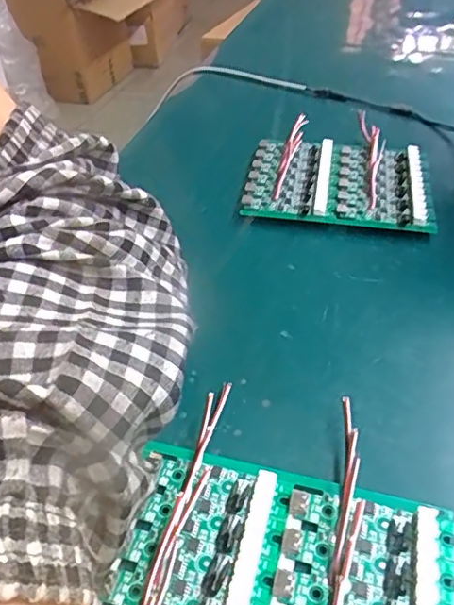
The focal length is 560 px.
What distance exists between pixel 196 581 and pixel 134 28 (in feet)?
8.25

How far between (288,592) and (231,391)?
3.76 inches

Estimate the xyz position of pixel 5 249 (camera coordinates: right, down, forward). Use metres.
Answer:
(-0.090, -0.021, 0.226)

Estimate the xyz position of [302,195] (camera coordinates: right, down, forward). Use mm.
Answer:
(51, -73, 380)

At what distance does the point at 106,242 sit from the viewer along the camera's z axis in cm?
24.6

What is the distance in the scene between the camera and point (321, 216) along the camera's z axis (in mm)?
364

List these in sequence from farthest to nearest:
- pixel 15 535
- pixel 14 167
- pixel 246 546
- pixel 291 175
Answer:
pixel 291 175, pixel 14 167, pixel 246 546, pixel 15 535

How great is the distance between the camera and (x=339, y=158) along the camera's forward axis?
0.42 m

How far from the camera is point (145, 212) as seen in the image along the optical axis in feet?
0.97

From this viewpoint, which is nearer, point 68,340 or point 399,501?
point 68,340

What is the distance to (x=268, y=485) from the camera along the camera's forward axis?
22.8 cm

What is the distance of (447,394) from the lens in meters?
0.27

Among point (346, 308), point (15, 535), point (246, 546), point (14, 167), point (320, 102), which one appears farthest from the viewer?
point (320, 102)

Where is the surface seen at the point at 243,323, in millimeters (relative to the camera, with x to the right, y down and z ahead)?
(10, 12, 312)

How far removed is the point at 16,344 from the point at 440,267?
251mm

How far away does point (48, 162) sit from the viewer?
0.829 feet

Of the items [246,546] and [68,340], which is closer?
[68,340]

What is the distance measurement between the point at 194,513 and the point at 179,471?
21mm

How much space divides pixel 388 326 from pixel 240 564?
5.97 inches

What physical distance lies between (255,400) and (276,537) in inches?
2.70

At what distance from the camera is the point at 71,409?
0.543ft

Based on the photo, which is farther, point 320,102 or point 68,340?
point 320,102

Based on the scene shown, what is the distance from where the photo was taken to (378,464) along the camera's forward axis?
0.24m
